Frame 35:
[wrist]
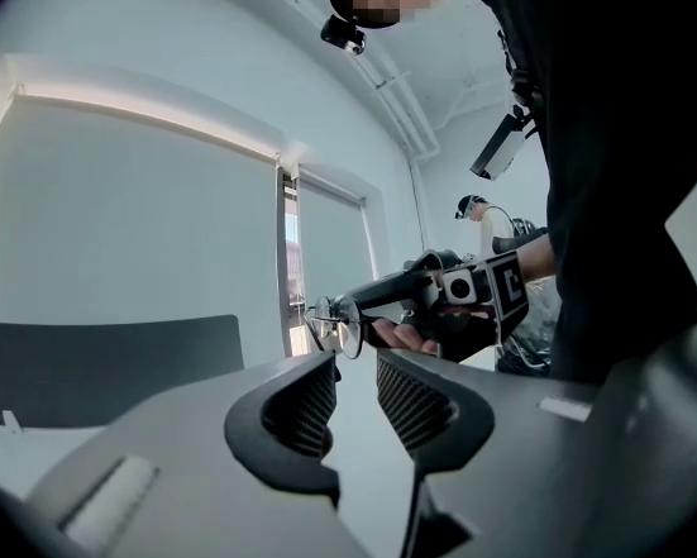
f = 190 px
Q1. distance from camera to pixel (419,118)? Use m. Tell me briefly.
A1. Depth: 1.59 m.

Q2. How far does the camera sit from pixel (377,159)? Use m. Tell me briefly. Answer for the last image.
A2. Roughly 1.35 m from the viewpoint.

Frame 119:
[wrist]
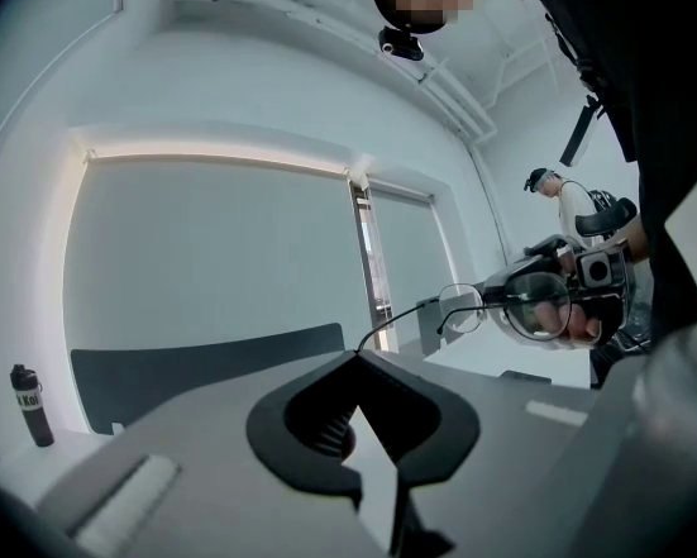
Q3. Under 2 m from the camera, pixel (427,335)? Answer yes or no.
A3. yes

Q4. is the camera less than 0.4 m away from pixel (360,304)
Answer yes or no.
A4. no

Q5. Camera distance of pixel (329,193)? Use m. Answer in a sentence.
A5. The depth is 0.83 m.

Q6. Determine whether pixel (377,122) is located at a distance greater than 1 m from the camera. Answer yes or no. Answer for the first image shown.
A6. yes

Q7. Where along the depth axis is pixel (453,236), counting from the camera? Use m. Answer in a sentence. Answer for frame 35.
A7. It's roughly 2.03 m from the lens.

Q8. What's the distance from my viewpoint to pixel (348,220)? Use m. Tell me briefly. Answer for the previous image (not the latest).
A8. Around 1.25 m.

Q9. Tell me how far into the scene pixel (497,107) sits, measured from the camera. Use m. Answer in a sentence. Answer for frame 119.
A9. The camera is 1.39 m from pixel (497,107).

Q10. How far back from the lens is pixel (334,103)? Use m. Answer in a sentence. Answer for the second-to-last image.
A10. It's roughly 0.96 m from the lens.

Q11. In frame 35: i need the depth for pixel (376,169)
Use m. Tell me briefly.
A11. Roughly 1.30 m from the viewpoint.

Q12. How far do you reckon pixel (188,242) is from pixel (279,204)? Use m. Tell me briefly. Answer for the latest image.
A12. Close to 0.37 m.

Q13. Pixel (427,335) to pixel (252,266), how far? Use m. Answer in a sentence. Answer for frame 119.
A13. My estimate is 0.75 m.

